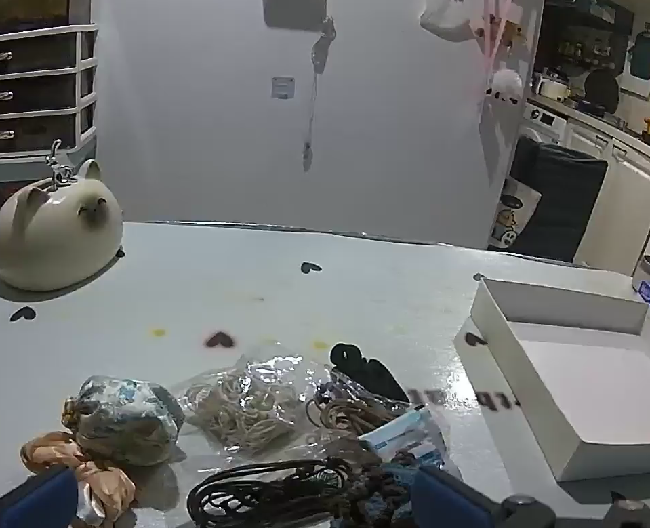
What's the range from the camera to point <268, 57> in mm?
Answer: 1195 millimeters
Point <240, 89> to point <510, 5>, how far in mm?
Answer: 762 millimeters
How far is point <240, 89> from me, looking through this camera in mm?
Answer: 1221 millimeters
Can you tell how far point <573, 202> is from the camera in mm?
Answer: 1555 millimeters
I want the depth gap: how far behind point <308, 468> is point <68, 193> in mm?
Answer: 183 millimeters
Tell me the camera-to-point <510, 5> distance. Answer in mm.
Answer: 1176 millimeters
